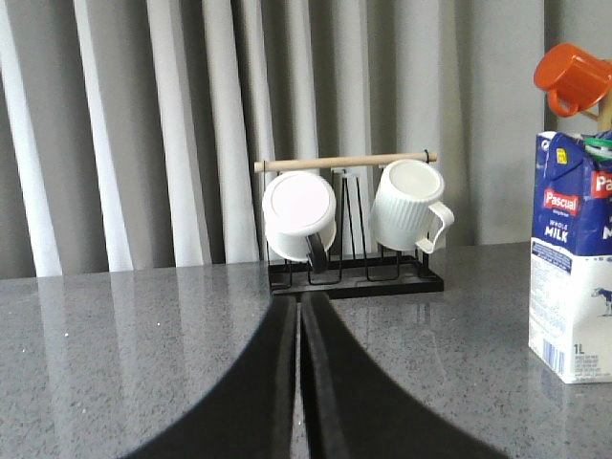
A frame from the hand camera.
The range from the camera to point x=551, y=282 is 40.3 centimeters.
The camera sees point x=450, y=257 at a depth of 75.8 centimeters.
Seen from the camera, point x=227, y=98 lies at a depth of 74.0 centimeters.
